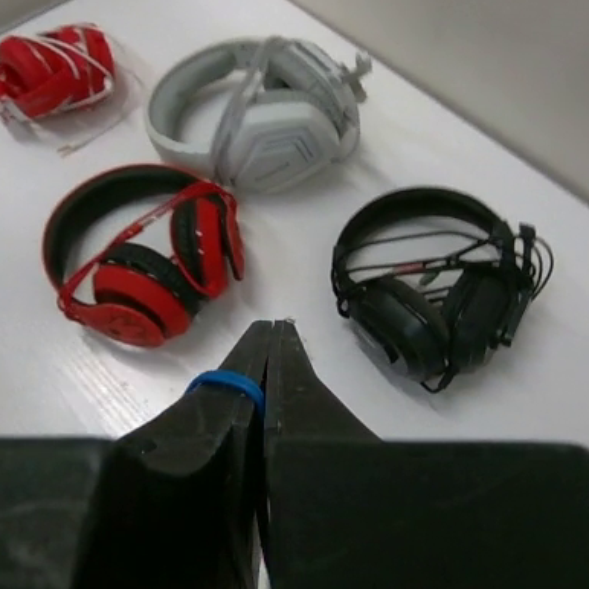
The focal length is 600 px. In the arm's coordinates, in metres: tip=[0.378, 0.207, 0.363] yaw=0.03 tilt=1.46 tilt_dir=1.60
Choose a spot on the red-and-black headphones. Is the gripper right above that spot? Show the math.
Red-and-black headphones: at (148, 293)
Where the gripper would land: (275, 546)
Gap right in the image ≈ -0.099 m
Gap up in the image ≈ 0.161 m
Image right, in the arm's axes = (cos(yaw), sin(yaw)) = (cos(0.03), sin(0.03)) = (1.000, 0.030)
Image up, in the arm's axes = (-sin(yaw), cos(yaw)) = (-0.030, 1.000)
Move = gap right · image right + gap up · image up = -0.099 · (1.000, 0.030) + 0.161 · (-0.030, 1.000) = (-0.104, 0.158) m
New position = tip + move = (0.378, 0.207) + (-0.104, 0.158) = (0.274, 0.365) m
Distance to move = √((-0.104)² + 0.158²) = 0.189 m
Lined up (within 0.02 m)? 0.189 ≥ 0.02, so no
